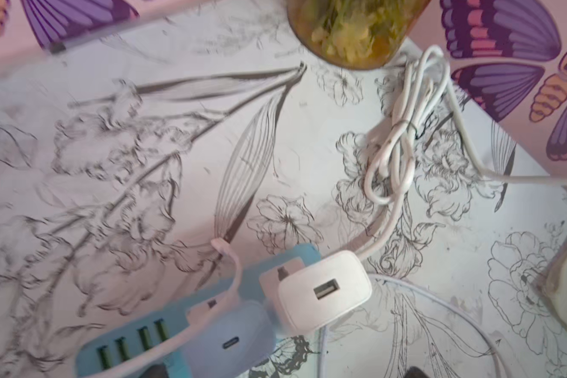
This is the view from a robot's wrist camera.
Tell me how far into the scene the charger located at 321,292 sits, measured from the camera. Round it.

Roughly 0.14 m

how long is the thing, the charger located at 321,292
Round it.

Roughly 0.05 m

